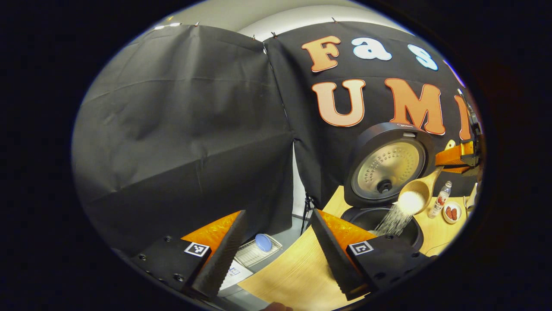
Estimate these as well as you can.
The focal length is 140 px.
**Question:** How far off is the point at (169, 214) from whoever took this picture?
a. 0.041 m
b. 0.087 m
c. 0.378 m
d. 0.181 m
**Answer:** c

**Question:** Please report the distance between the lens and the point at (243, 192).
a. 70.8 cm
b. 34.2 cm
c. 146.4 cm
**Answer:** a

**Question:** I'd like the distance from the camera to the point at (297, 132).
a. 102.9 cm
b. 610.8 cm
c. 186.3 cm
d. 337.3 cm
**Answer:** a

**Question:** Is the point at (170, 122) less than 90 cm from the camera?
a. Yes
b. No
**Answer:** a

